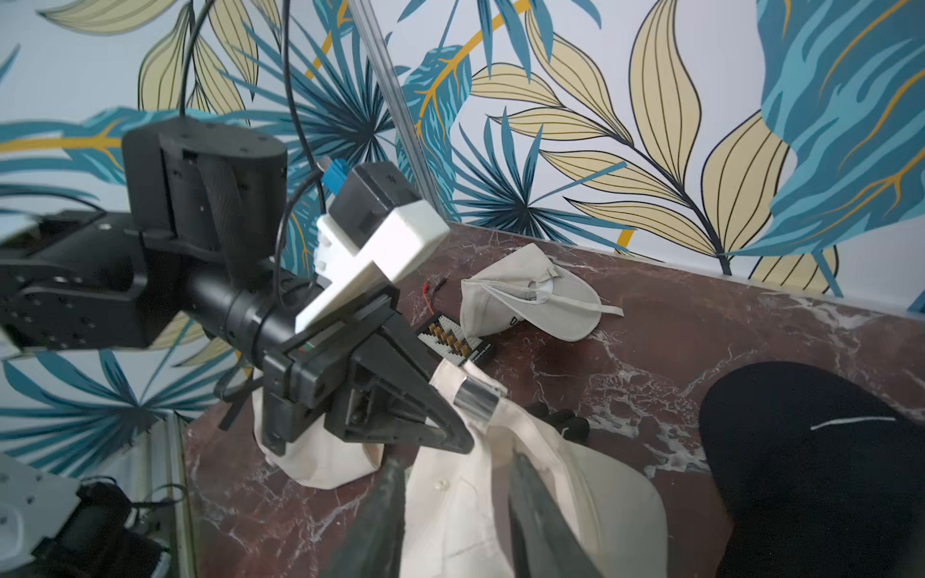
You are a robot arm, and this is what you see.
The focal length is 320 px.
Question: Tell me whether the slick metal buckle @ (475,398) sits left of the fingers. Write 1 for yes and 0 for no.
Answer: 0

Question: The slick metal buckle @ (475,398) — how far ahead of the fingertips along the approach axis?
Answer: About 2.7in, forward only.

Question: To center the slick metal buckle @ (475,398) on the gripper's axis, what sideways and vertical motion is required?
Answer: Shift 0.4in to the right and 1.6in down.

